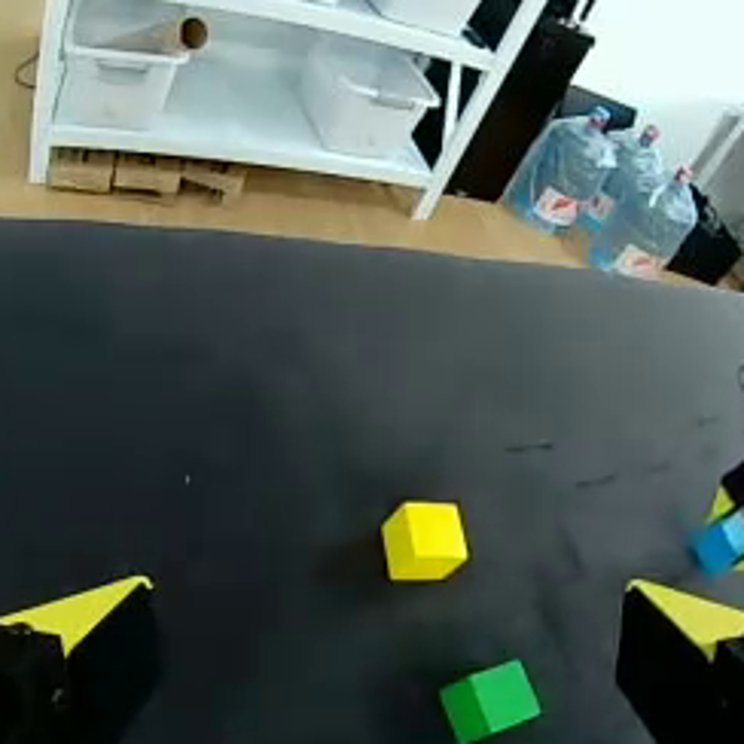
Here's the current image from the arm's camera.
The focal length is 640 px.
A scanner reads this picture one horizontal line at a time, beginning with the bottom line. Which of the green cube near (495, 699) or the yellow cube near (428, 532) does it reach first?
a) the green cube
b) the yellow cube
a
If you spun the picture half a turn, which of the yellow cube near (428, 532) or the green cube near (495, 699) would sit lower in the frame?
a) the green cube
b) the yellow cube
b
